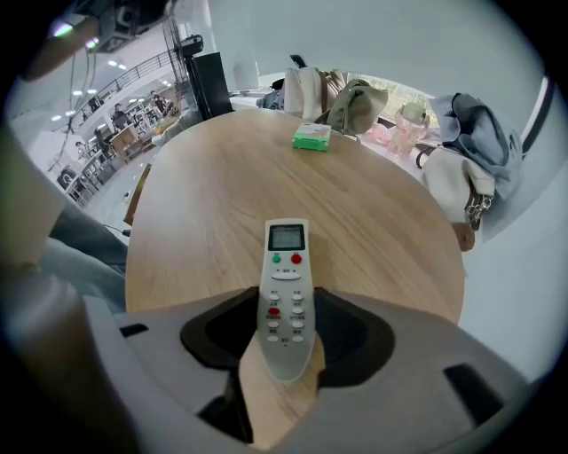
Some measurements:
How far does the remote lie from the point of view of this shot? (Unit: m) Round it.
0.10 m
